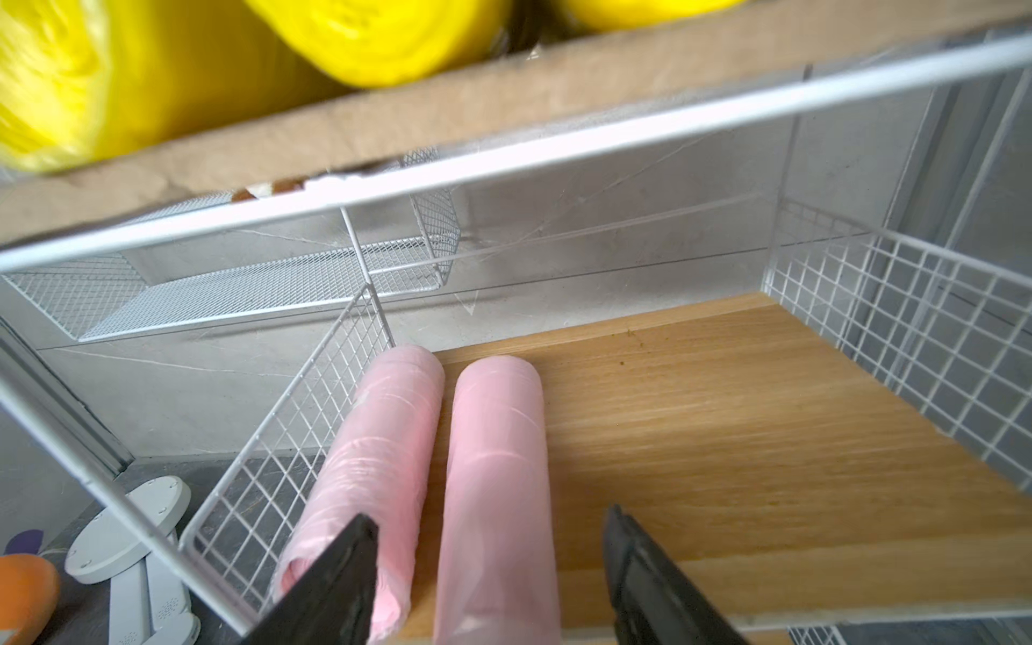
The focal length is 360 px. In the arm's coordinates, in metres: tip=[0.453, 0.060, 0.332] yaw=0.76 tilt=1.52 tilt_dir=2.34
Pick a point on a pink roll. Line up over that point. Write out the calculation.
Pink roll: at (496, 567)
Where the gripper would land: (498, 529)
Gap right in the image ≈ -0.005 m
Gap up in the image ≈ 0.003 m
Image right, in the arm's axes = (cos(yaw), sin(yaw)) = (cos(0.76), sin(0.76)) = (0.725, 0.689)
Image up, in the arm's axes = (-sin(yaw), cos(yaw)) = (-0.689, 0.725)
Move = gap right · image right + gap up · image up = -0.005 · (0.725, 0.689) + 0.003 · (-0.689, 0.725) = (-0.006, -0.001) m
New position = tip + move = (0.453, 0.060) + (-0.006, -0.001) = (0.447, 0.059) m
Distance to move = √((-0.006)² + (-0.001)²) = 0.006 m
Lined up already (within 0.02 m)? 0.006 < 0.02, so yes
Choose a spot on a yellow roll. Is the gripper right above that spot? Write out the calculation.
Yellow roll: at (120, 74)
Where the gripper would land: (498, 529)
Gap right in the image ≈ -0.040 m
Gap up in the image ≈ 0.006 m
Image right, in the arm's axes = (cos(yaw), sin(yaw)) = (cos(0.76), sin(0.76)) = (0.725, 0.689)
Image up, in the arm's axes = (-sin(yaw), cos(yaw)) = (-0.689, 0.725)
Move = gap right · image right + gap up · image up = -0.040 · (0.725, 0.689) + 0.006 · (-0.689, 0.725) = (-0.033, -0.023) m
New position = tip + move = (0.453, 0.060) + (-0.033, -0.023) = (0.420, 0.037) m
Distance to move = √((-0.033)² + (-0.023)²) = 0.040 m
Lined up (within 0.02 m)? 0.040 ≥ 0.02, so no
